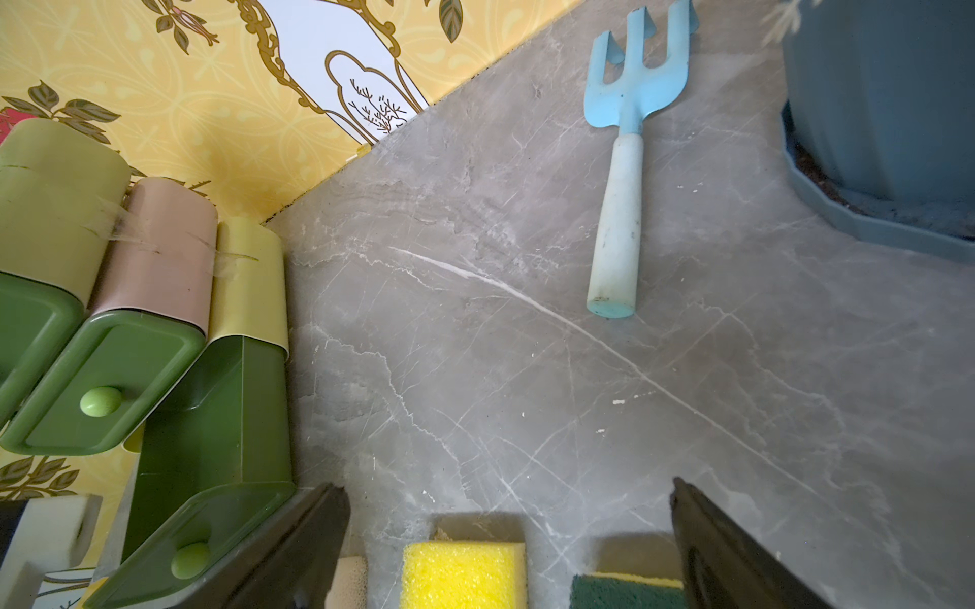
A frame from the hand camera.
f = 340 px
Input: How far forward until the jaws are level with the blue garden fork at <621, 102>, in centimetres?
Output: Something like 18.8 cm.
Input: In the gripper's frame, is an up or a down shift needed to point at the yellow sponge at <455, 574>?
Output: To aim directly at the yellow sponge at <455, 574>, the end effector must shift, in its own frame, down.
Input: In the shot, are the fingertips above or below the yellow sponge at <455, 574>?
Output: The fingertips appear above the yellow sponge at <455, 574> in the shot.
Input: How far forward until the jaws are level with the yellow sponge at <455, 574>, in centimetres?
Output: Something like 4.1 cm.
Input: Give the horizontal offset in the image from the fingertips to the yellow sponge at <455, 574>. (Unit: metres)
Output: About 0.024 m left, I think.
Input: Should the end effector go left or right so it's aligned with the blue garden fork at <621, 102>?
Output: My answer: right.
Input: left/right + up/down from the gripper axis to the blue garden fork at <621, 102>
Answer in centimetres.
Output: The gripper should go 7.6 cm right and 9.9 cm up.
